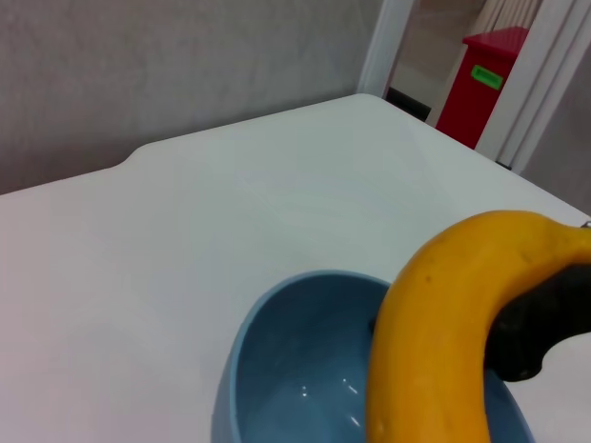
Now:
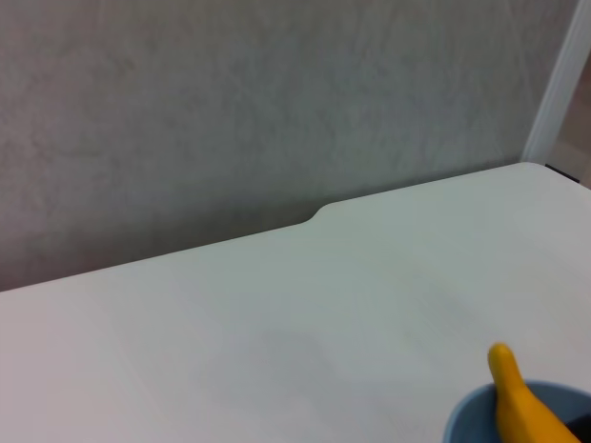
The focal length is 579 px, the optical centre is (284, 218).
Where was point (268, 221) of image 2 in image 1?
[76, 166]
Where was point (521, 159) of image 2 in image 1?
[357, 90]
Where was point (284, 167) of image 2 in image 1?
[87, 104]
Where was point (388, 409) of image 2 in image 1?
[189, 371]
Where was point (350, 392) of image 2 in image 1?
[148, 357]
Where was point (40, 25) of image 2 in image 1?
out of view
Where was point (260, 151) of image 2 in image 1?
[53, 85]
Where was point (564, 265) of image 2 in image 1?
[386, 200]
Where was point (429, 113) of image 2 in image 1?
[255, 42]
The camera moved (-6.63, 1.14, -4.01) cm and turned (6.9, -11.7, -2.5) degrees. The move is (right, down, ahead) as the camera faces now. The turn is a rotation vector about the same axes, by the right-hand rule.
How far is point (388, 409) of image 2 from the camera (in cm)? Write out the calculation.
In image 1: (189, 371)
Lens distortion: small
With the camera's turn undone = (189, 371) rotated by (-6.9, 11.7, 2.5) degrees = (299, 444)
Parallax in x = 299 - 388 = -89 px
Pixels from centre = 299 - 284 = 15 px
Depth = (focal length · move right - pixels from centre · move ahead) / parallax = (579 · (-6.63) - 15 · (-4.01)) / (-89) = (-3838.77 - (-60.15)) / (-89) = -3778.62 / (-89) = 42.5 cm
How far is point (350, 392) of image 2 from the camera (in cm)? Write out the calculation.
In image 1: (148, 357)
Lens distortion: small
With the camera's turn undone = (148, 357) rotated by (-6.9, 11.7, 2.5) degrees = (259, 425)
Parallax in x = 259 - 350 = -91 px
Pixels from centre = 259 - 284 = -25 px
Depth = (focal length · move right - pixels from centre · move ahead) / parallax = (579 · (-6.63) - (-25) · (-4.01)) / (-91) = (-3838.77 - 100.25) / (-91) = -3939.02 / (-91) = 43.3 cm
